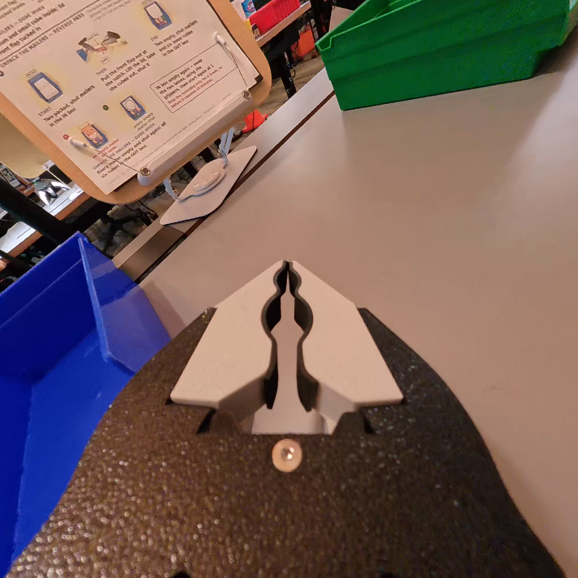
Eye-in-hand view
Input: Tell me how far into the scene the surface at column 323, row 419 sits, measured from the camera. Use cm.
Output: 15.8 centimetres
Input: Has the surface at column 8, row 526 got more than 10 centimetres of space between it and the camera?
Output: yes
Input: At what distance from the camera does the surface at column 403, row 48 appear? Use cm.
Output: 31.4 centimetres
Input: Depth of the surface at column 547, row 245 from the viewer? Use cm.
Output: 16.2 centimetres
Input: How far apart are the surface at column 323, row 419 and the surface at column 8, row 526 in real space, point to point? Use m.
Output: 0.285 metres
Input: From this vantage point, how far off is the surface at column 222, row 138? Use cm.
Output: 48.1 centimetres
